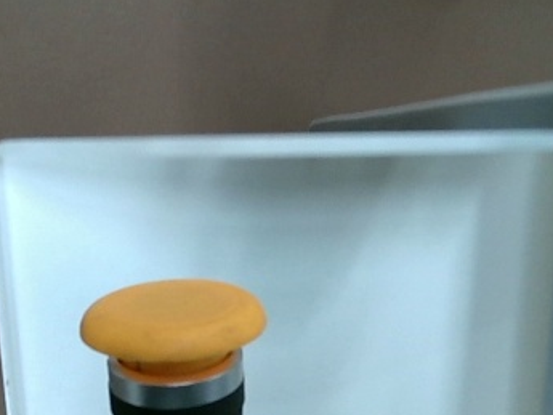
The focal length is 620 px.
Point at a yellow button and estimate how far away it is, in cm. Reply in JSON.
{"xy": [162, 327], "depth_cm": 12.7}
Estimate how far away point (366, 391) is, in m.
0.235
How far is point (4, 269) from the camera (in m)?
0.205
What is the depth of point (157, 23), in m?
0.402
